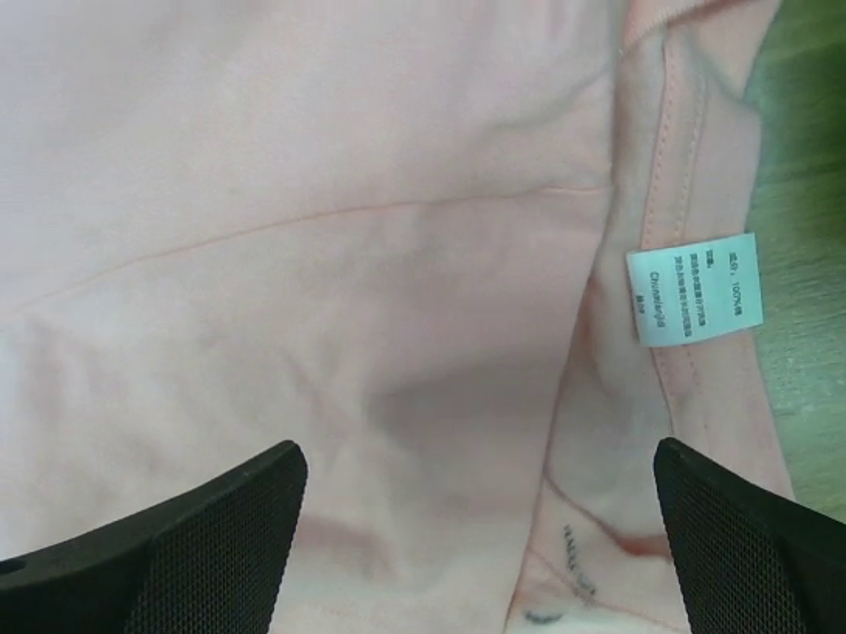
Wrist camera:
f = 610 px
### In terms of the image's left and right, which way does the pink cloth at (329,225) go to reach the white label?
right

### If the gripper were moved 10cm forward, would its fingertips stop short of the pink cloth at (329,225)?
No

